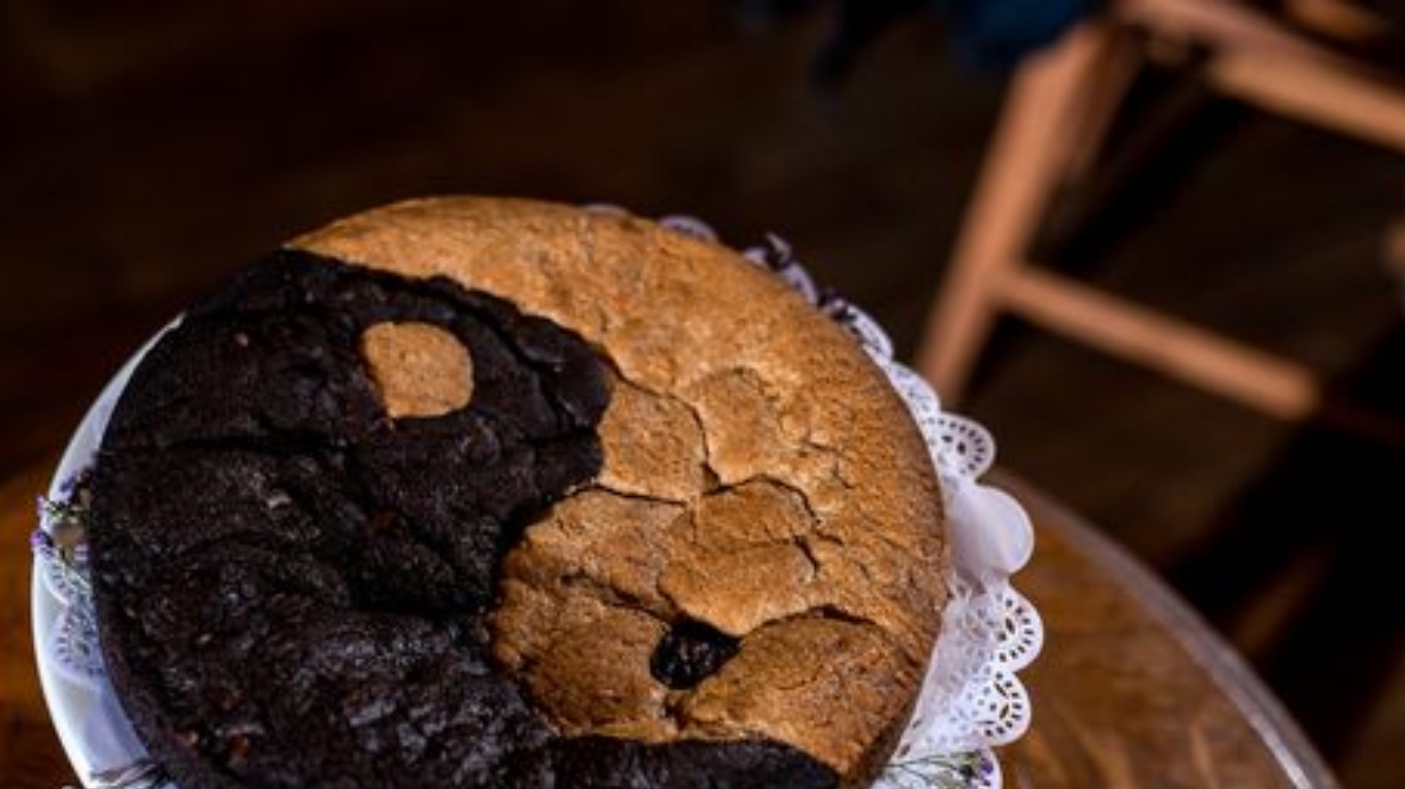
1. So how far away from us is the cookie cake near <515, 564> in this picture?
[A] 160 centimeters
[B] 39 centimeters
[C] 79 centimeters
[C] 79 centimeters
